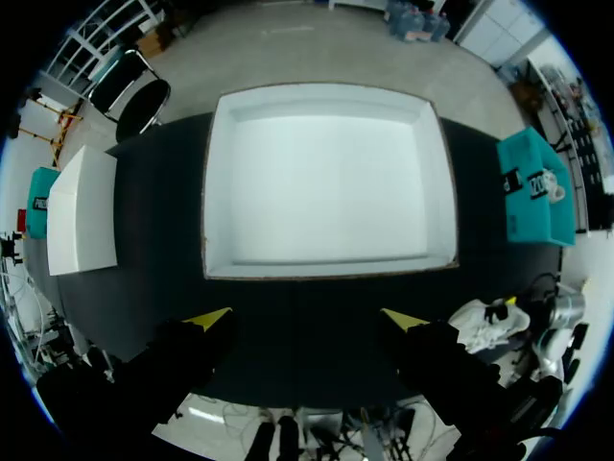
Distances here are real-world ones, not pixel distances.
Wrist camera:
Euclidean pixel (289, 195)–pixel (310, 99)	0.179 meters
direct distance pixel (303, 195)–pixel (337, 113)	0.180 meters
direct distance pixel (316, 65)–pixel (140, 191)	0.785 meters
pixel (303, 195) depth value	0.347 meters
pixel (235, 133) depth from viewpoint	0.348 meters
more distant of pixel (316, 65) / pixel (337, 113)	pixel (316, 65)
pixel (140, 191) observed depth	0.349 meters
